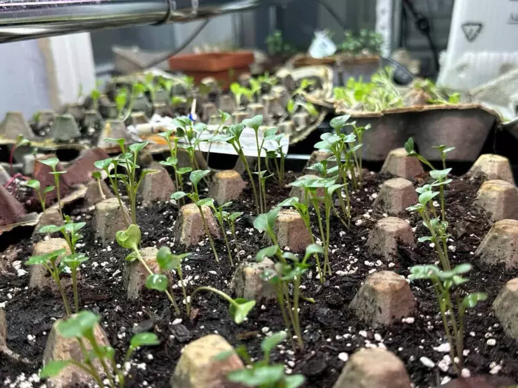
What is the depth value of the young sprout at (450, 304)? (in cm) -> 36.3 centimeters
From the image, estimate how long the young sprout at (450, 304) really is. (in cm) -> 5.5 centimeters
